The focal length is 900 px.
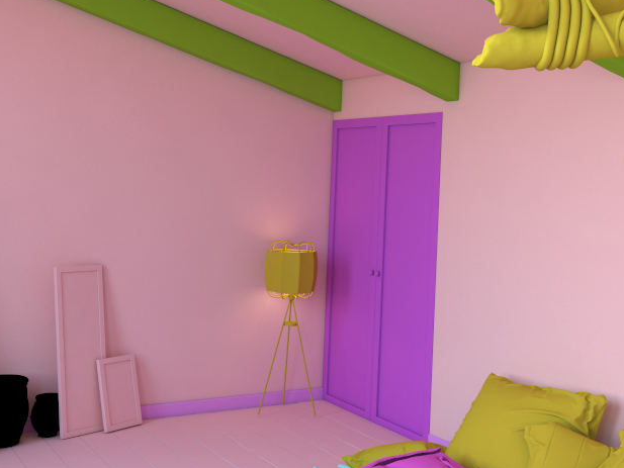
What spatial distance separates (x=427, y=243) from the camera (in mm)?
6965

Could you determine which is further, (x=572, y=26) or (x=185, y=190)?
(x=185, y=190)

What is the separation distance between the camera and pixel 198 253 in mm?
7702

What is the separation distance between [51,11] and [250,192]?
7.15 feet

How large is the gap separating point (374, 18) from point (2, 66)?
9.32 feet

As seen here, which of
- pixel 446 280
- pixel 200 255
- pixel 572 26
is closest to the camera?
pixel 572 26

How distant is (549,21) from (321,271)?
21.0 feet

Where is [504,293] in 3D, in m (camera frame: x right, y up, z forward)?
(1.33, -0.41, 6.14)

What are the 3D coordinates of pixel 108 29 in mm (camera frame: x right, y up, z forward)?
(-1610, 1625, 7205)

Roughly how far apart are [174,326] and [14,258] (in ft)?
4.61

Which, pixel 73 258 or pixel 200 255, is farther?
pixel 200 255

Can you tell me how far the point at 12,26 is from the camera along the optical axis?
6.87 metres

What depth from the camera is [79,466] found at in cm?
634

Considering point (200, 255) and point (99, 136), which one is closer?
point (99, 136)

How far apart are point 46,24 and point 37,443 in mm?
3137

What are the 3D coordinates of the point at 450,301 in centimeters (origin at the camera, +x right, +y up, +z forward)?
(104, -51, 667)

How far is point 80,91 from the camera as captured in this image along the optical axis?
23.4 ft

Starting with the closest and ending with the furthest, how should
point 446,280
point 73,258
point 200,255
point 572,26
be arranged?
1. point 572,26
2. point 446,280
3. point 73,258
4. point 200,255

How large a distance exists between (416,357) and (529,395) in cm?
175

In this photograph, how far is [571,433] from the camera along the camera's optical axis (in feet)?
16.5

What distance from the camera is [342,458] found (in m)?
6.00

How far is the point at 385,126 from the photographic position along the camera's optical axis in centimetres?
745

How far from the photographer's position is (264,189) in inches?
313
